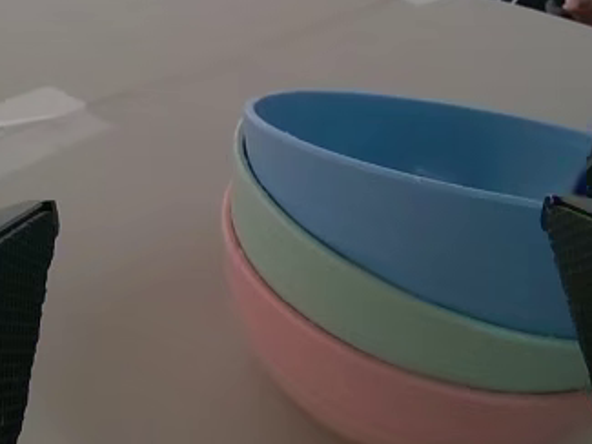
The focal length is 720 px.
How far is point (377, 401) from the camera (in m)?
0.193
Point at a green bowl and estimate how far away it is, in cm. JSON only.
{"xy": [396, 328], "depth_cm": 18.3}
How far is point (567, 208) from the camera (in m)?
0.098
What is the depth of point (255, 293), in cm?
21.2
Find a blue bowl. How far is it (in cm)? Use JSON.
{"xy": [425, 191], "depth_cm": 16.8}
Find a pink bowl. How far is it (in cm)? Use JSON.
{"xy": [416, 419], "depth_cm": 19.1}
